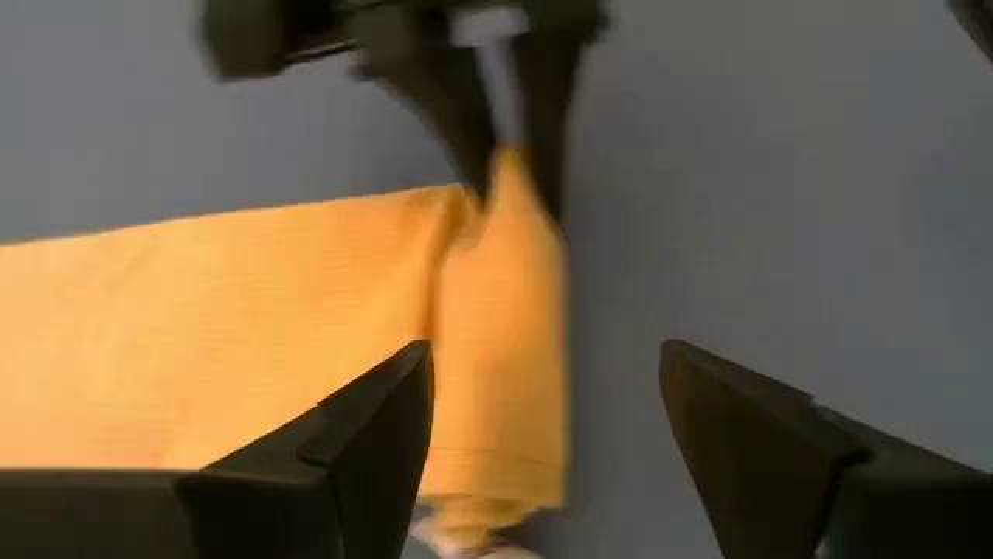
whats the distance to the cloth located at (191, 325) from the gripper fingers
a: 4.5 inches
b: 2.7 inches
c: 12.6 inches
d: 7.5 inches

d

